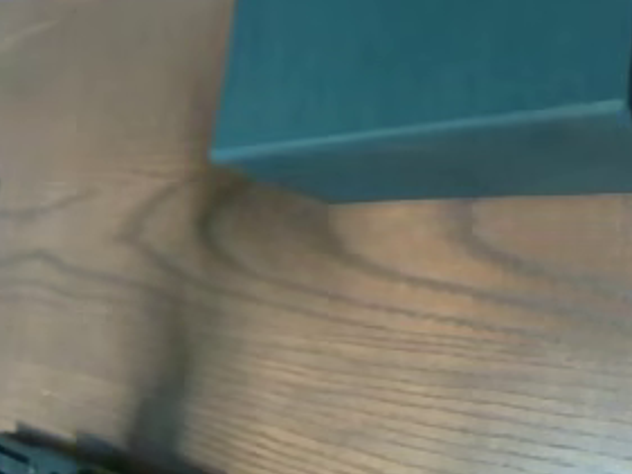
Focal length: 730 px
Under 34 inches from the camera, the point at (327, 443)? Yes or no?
yes
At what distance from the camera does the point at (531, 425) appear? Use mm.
around 284 millimetres
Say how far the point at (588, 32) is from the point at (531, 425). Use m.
around 0.156 metres
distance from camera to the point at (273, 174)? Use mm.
around 342 millimetres
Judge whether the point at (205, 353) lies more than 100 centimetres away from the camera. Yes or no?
no
